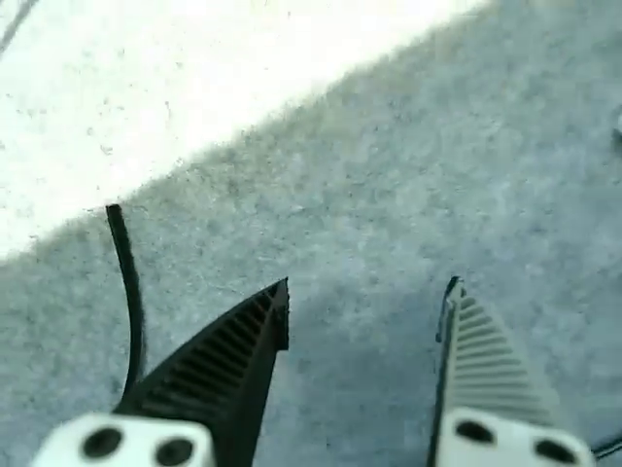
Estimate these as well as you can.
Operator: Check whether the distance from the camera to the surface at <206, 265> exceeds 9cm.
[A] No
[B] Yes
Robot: [B] Yes
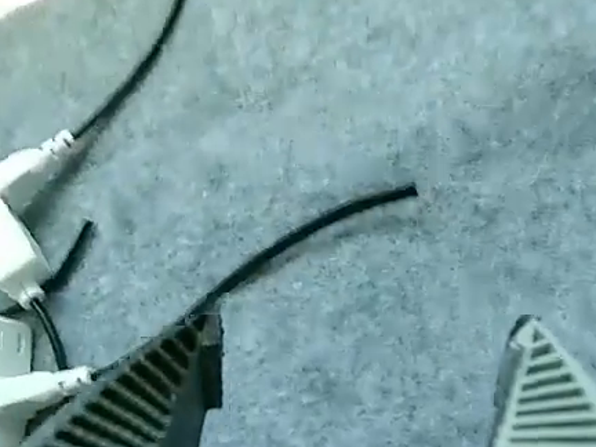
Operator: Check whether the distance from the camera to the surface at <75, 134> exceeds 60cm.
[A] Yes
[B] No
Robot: [B] No
